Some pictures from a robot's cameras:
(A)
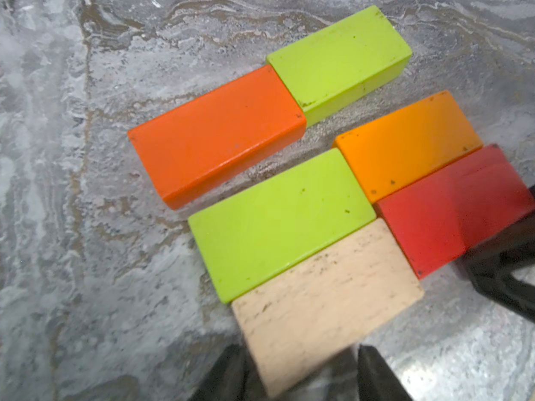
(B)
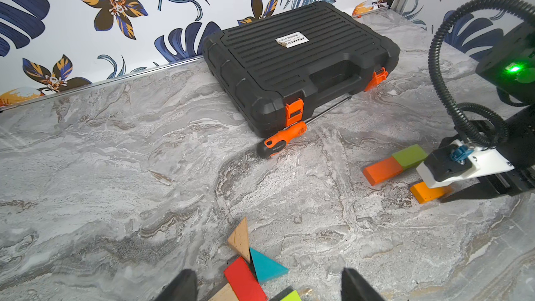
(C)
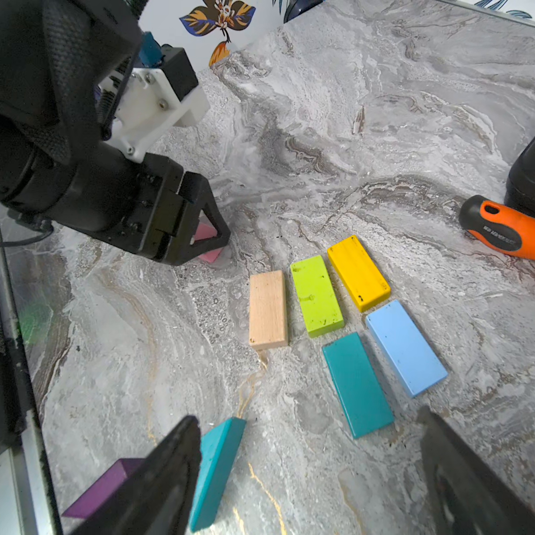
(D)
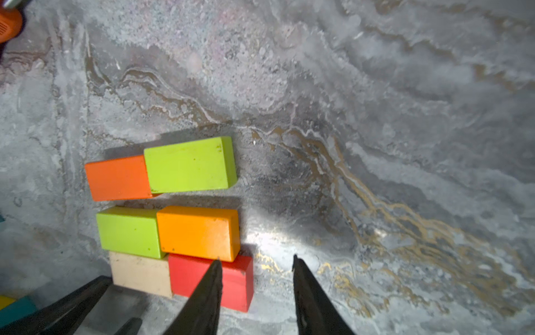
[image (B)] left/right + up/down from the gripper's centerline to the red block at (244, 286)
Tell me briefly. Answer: Move 3 cm left and 17 cm down.
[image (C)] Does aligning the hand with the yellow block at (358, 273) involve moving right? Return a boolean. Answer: true
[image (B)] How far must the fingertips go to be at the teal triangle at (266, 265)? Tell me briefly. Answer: Around 20 cm to the teal triangle at (266, 265).
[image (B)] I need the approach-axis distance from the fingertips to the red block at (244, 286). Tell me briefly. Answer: Approx. 11 cm.
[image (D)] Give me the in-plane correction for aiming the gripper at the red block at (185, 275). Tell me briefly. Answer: Go 5 cm left and 4 cm down.
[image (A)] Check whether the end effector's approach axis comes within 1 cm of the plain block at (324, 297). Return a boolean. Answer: false
